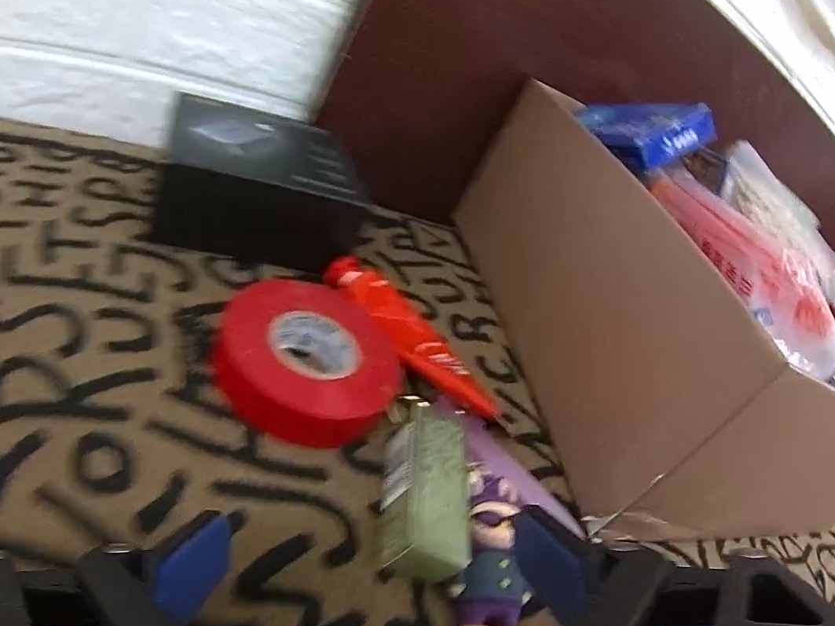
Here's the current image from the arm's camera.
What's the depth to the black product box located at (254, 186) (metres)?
About 0.246 metres.
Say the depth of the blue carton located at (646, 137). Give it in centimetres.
24.9 centimetres or so.
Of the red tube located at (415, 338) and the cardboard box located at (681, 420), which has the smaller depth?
That's the cardboard box.
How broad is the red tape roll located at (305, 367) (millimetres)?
70 millimetres wide.
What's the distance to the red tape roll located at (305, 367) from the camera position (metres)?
I'd estimate 0.216 metres.
